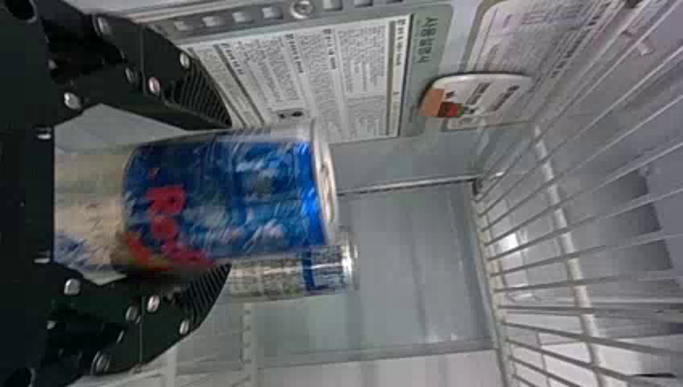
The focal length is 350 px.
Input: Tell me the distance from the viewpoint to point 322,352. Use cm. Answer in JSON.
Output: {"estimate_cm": 40.5}
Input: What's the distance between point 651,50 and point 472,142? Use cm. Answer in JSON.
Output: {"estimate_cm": 16.0}
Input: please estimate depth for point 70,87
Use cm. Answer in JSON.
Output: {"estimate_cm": 9.9}
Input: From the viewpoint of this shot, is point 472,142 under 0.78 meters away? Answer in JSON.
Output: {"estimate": true}
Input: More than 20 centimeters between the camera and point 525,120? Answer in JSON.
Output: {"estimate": true}
